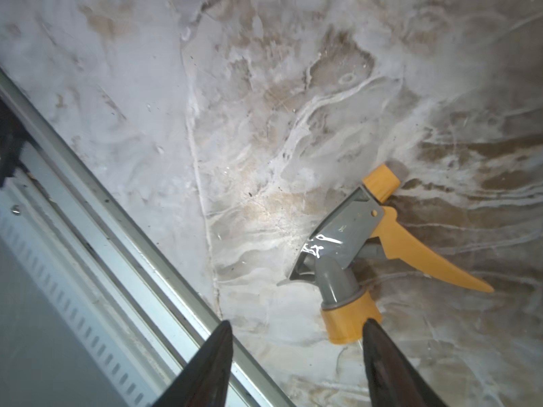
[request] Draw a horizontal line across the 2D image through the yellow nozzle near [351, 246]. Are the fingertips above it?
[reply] No.
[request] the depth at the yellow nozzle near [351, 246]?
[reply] About 121 mm.
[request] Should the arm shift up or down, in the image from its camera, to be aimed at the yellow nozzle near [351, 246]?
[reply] Head up to aim at the yellow nozzle near [351, 246].
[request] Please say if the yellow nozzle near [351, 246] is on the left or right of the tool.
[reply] Right, judging by the image.
